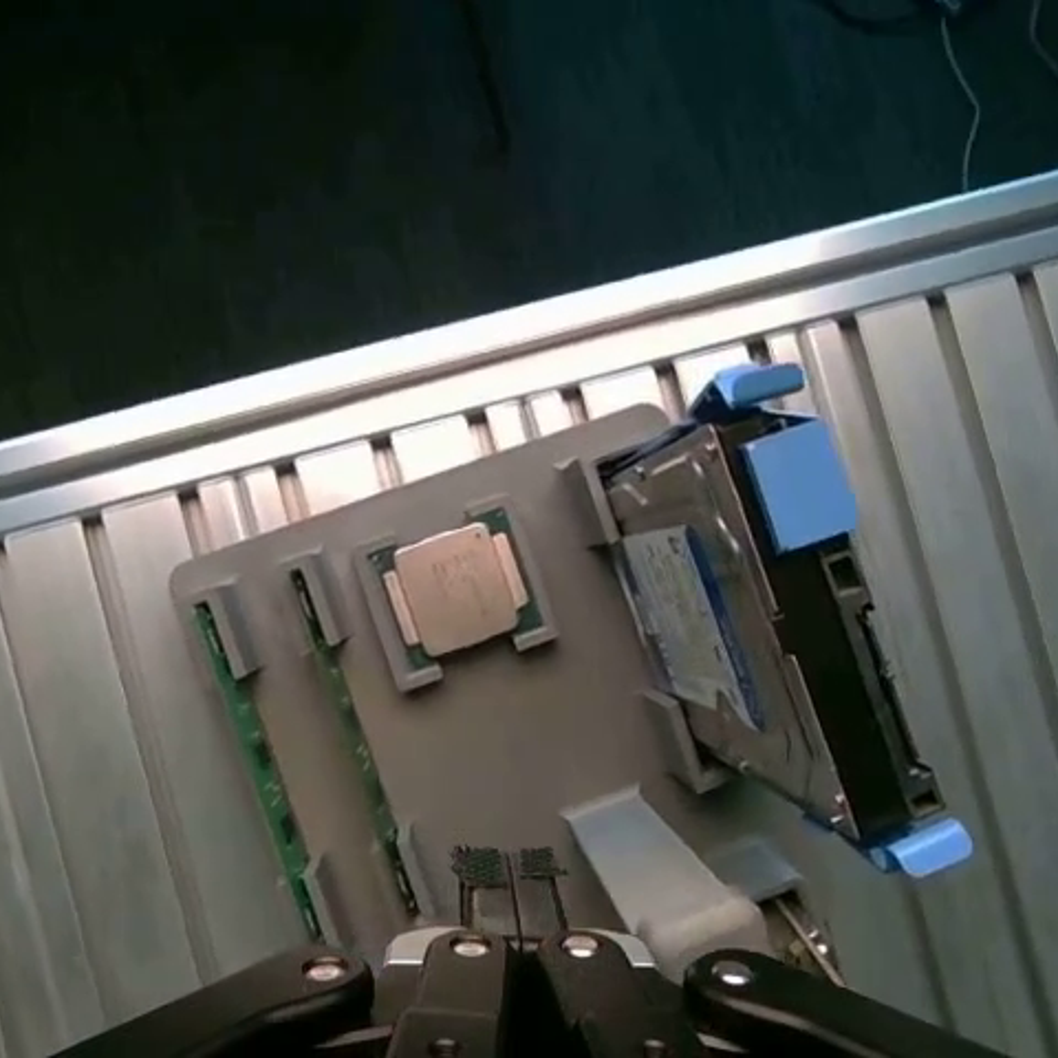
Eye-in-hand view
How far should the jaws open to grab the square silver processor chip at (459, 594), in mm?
around 43 millimeters
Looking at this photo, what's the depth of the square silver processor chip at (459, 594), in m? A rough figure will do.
around 0.33 meters
